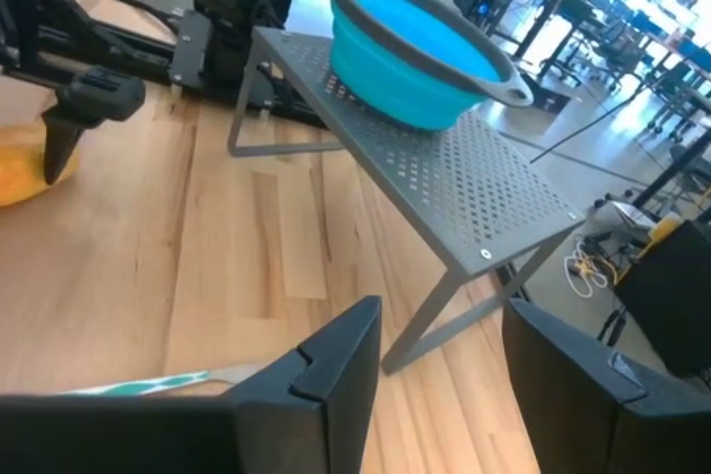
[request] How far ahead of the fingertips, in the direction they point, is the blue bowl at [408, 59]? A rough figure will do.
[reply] Close to 10 in.
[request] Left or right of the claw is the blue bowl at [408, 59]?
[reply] My answer: left.
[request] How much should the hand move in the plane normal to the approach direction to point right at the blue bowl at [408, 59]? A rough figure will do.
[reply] Move the gripper 1 in to the left and 3 in up.
